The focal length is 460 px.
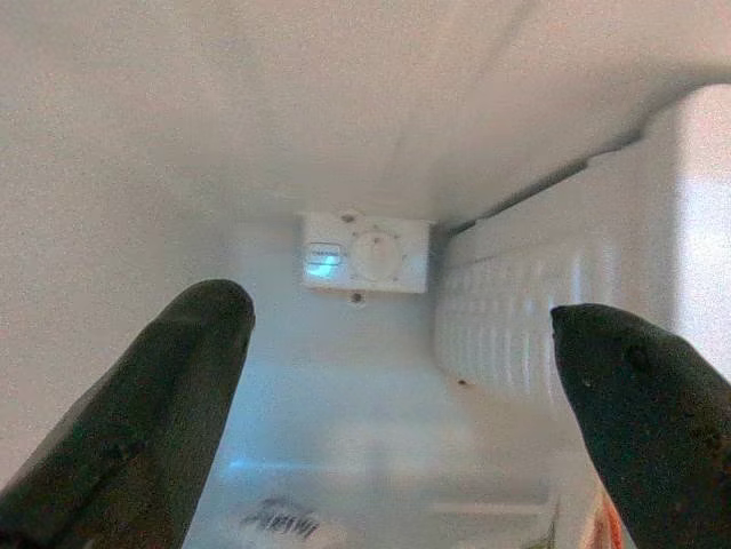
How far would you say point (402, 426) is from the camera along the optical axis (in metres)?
0.33

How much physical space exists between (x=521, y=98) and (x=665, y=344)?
0.09 meters

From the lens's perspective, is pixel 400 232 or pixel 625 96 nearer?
pixel 625 96

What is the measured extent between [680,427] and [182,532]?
74mm

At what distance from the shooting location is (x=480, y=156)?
7.32 inches

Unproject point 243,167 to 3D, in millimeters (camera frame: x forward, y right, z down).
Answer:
(218, -57, -48)

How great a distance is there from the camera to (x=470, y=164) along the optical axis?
19.4 centimetres

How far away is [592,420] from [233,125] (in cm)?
15.1

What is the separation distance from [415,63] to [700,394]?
0.10 meters

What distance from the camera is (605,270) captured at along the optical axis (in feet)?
0.46

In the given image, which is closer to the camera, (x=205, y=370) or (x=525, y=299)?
(x=205, y=370)

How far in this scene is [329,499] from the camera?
1.033ft

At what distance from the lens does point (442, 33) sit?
11.3 centimetres

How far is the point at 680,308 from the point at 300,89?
12.3cm

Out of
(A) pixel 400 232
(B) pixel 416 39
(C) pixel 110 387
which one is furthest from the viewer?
(A) pixel 400 232

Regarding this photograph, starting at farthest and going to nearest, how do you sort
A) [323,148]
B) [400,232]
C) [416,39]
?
[400,232] > [323,148] > [416,39]

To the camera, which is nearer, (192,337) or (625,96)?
(192,337)

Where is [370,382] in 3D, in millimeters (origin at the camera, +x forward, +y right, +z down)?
(332, 3, 81)

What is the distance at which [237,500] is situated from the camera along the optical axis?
0.30 metres

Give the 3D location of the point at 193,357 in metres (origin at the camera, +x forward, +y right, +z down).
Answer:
(0.071, -0.026, 0.014)

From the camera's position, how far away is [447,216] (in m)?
0.28

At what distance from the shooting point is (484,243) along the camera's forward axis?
25.3 cm

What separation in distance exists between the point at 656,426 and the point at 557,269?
10.5 centimetres
